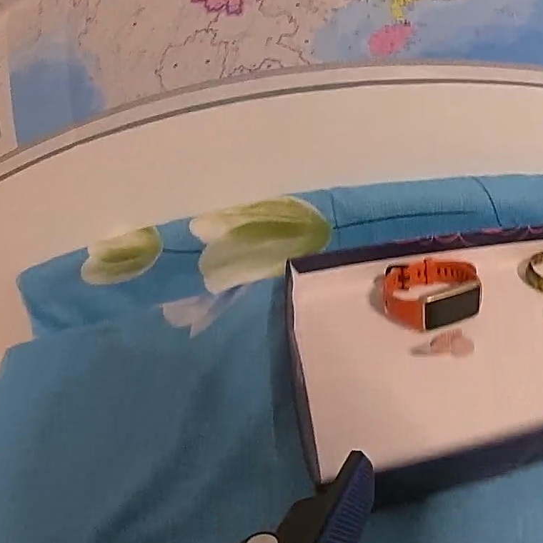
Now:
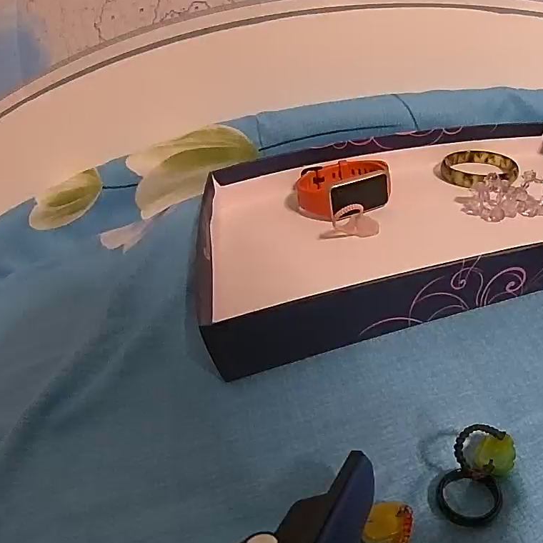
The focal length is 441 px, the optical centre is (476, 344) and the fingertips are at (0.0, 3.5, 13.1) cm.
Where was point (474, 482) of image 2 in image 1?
out of view
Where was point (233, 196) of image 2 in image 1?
[311, 285]
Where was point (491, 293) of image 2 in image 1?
out of view
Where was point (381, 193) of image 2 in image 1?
[473, 306]
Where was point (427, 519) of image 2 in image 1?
out of view
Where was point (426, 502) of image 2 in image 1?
out of view
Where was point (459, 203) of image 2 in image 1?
out of view
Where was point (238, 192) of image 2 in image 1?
[316, 281]
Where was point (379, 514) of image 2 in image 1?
out of view
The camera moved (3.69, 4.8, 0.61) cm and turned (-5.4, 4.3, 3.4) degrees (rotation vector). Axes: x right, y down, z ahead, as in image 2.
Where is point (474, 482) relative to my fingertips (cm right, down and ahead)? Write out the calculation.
Match in image 1: out of view, so can't triangulate
Depth ~ 14.7 cm
Right of the camera = (x - centre x) * depth / focal length = (474 - 476) * 14.7 / 441 = -0.1 cm
Down from the camera = (y - centre y) * depth / focal length = (482 - 344) * 14.7 / 441 = 4.6 cm
Offset = (right, down, depth) - fingertips = (-0.1, 4.6, 14.7) - (0.0, 3.5, 13.1) = (-0.1, 1.1, 1.6) cm
Between the fingers? maybe
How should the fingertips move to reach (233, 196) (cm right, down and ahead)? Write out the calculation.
Match in image 1: (311, 285)
Lens distortion: too large to triangulate
Depth ~ 27.3 cm
Right of the camera ~ -17.7 cm
Down from the camera ~ -10.8 cm
Offset = (right, down, depth) - fingertips = (-17.7, -10.8, 27.3) - (0.0, 3.5, 13.1) = (-17.7, -14.3, 14.2) cm
Between the fingers? no
